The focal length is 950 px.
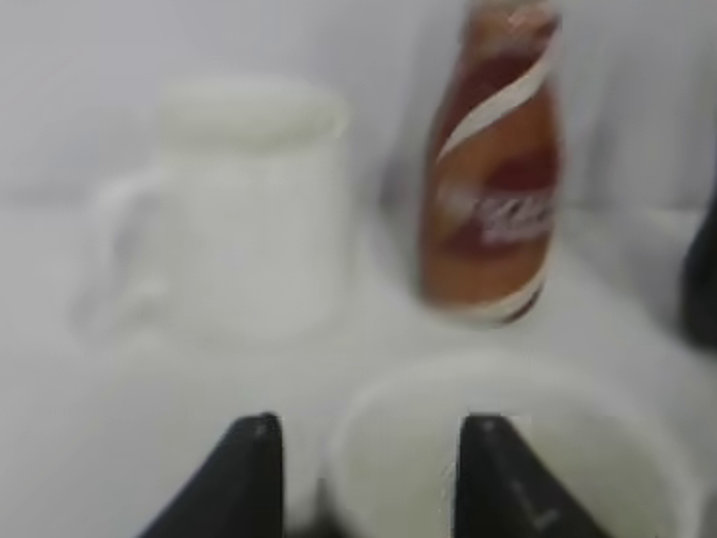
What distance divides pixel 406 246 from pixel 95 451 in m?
0.19

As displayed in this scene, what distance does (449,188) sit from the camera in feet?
1.24

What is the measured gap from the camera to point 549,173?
14.84 inches

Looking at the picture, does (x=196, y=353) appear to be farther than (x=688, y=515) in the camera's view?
Yes

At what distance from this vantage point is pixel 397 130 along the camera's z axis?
474mm

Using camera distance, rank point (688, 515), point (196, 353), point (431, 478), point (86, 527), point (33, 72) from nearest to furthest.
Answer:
point (688, 515) < point (431, 478) < point (86, 527) < point (196, 353) < point (33, 72)

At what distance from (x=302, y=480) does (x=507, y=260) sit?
0.13 meters

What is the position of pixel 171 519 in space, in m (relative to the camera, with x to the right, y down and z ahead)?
(-0.018, 0.024, 0.091)

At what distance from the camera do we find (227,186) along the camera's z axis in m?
0.34

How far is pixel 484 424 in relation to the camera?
0.11 metres

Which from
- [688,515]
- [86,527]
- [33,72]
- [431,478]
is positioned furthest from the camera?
[33,72]

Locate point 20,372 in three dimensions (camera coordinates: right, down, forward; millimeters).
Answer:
(-127, 39, 360)

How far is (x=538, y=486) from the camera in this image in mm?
98

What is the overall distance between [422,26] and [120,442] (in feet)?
0.78

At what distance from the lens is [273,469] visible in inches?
4.13

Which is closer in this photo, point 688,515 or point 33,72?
point 688,515

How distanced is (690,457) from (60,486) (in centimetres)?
21.6

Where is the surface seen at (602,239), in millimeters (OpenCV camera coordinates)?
(121, -15, 476)

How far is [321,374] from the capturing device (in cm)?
37.0

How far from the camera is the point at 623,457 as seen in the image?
0.23 metres

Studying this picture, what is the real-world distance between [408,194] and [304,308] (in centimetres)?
13.7

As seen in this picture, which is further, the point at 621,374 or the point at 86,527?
the point at 621,374
